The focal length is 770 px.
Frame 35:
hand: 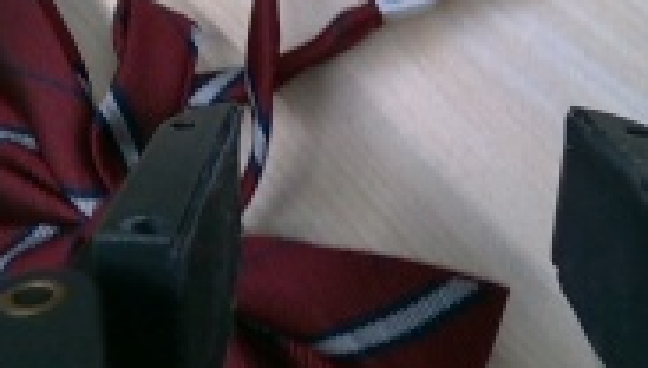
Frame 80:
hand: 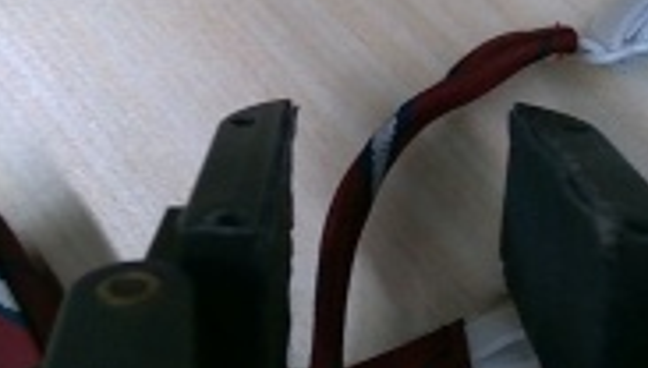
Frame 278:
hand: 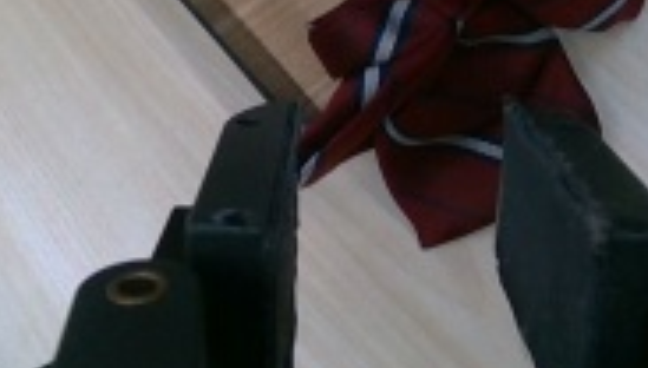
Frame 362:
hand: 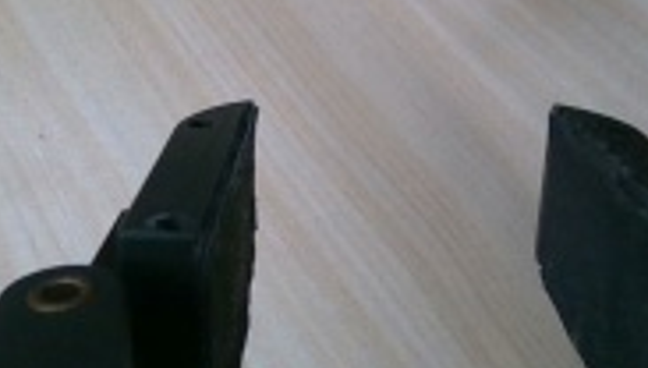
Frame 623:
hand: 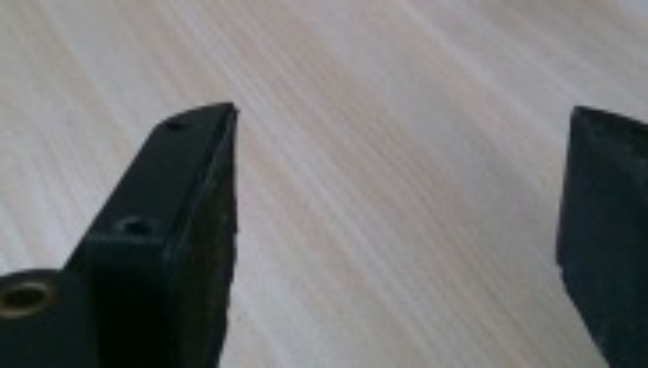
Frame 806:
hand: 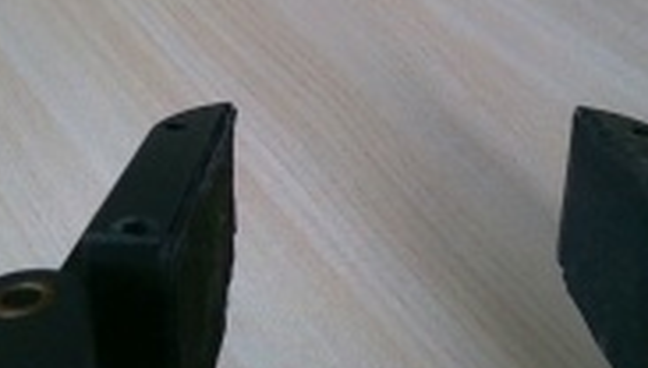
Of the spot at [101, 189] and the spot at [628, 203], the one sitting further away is the spot at [101, 189].
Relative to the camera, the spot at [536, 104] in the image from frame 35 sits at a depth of 15 cm.
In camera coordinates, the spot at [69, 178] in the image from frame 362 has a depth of 19 cm.
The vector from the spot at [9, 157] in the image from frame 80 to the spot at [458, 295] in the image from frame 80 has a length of 8 cm.
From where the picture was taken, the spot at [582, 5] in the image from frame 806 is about 16 cm away.
